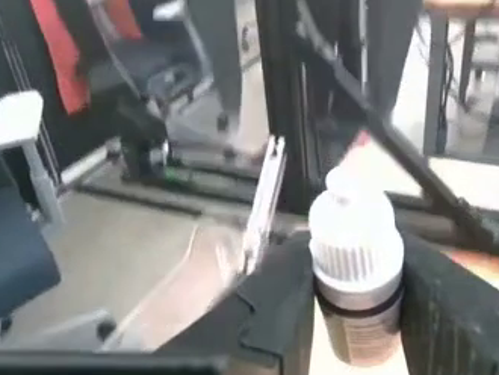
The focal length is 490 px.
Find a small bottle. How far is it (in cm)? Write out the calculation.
Pixel: (356, 238)
Opposite edges: (313, 268), (402, 263)
Span in the image = √((402 − 313)² + (268 − 263)²) = 89 px
Physical span ≈ 1.6 cm
Distance = focal length × physical span / span in the image = 490 × 1.6 / 89 = 8.8 cm
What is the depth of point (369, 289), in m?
0.088
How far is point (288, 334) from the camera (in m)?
0.065
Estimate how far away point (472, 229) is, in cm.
52.8
